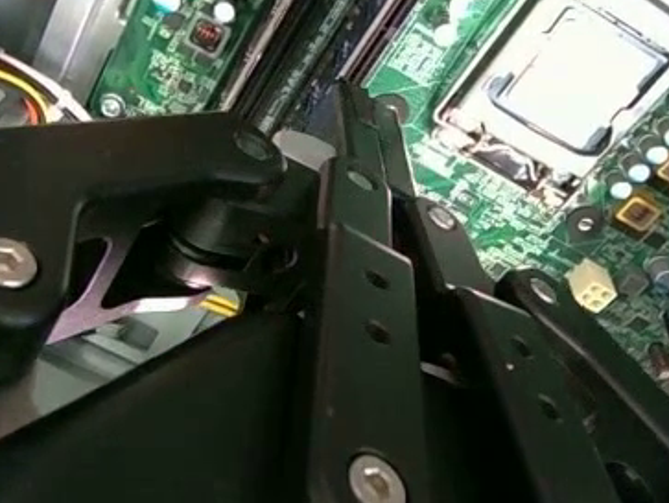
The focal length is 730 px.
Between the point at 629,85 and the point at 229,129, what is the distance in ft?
0.450

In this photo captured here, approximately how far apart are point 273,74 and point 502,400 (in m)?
0.141

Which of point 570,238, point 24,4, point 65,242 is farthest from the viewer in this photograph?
point 570,238

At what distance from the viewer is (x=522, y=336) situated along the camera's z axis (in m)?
0.099

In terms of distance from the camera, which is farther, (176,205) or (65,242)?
(176,205)

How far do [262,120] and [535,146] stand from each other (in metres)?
0.082

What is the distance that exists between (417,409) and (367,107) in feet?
0.306

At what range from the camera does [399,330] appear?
8.6 centimetres

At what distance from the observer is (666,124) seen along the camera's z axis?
0.700ft

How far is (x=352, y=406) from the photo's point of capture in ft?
0.235

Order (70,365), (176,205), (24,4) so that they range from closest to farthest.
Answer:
1. (176,205)
2. (24,4)
3. (70,365)

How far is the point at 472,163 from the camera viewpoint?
22.9 cm

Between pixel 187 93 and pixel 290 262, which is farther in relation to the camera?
pixel 187 93

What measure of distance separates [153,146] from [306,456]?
0.174 ft

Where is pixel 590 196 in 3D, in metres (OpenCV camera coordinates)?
(0.081, -0.018, 0.233)

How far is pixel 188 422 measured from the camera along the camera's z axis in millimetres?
71

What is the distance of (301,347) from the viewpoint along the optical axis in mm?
84

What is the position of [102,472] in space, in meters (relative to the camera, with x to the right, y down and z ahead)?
(-0.020, 0.019, 0.063)

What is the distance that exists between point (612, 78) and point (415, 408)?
0.159 meters

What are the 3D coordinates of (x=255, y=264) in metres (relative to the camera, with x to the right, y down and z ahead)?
(-0.012, 0.002, 0.113)

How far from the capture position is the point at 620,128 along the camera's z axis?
21.2 cm

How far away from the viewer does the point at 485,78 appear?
20.6cm

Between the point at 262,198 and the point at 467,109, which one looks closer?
the point at 262,198
